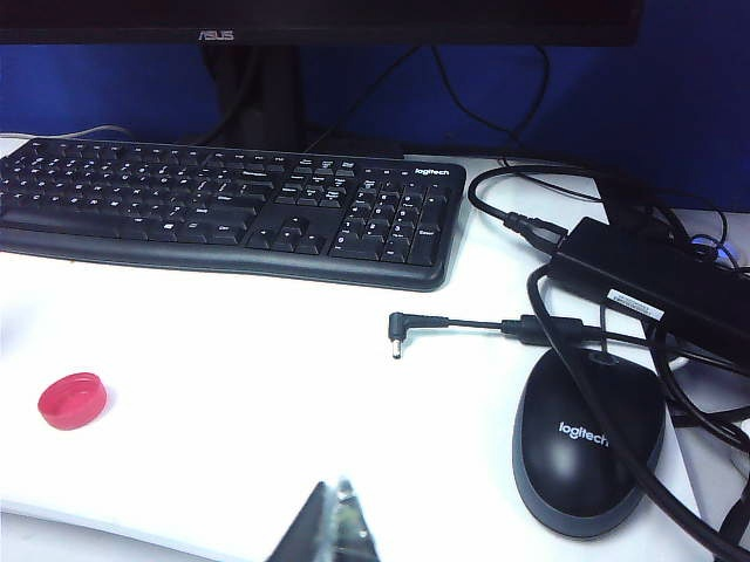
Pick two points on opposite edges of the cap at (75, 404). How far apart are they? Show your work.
Real span ≈ 3.0 cm
Opposite edges: (59, 380), (88, 424)
Span in the image = √((88 − 59)² + (424 − 380)²) = 53 px
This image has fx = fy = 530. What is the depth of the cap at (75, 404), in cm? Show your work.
Depth = focal length × real span ÷ span in the image = 530 × 3.0 ÷ 53 = 30.0 cm
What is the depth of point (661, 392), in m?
0.26
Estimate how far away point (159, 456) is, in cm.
27.2
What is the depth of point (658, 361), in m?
0.34
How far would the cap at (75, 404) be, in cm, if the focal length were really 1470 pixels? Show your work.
Depth = focal length × real span ÷ span in the image = 1470 × 3.0 ÷ 53 = 83.2 cm
